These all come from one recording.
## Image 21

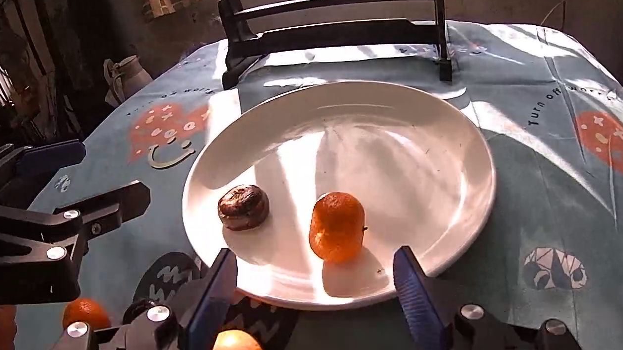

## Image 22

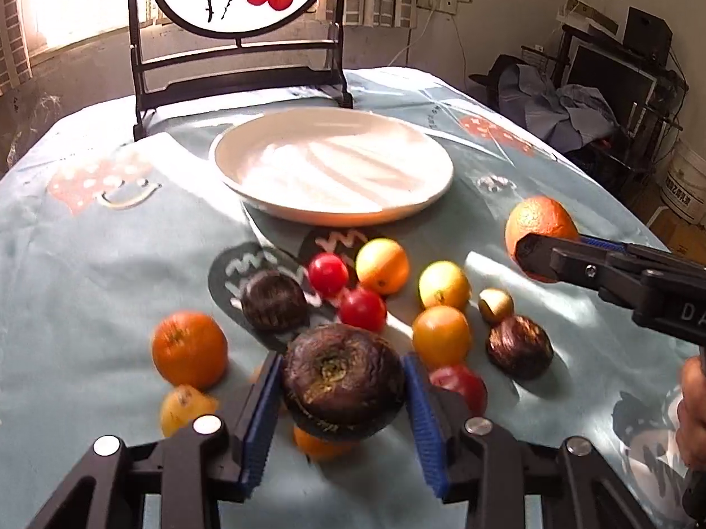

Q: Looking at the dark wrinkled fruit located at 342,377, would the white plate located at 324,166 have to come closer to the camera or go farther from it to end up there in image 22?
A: closer
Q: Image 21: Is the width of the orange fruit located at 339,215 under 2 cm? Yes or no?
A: no
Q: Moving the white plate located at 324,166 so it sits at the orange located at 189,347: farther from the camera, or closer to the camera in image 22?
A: closer
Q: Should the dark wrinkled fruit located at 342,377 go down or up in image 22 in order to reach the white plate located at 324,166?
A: up
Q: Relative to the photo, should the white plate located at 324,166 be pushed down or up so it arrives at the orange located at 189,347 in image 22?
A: down
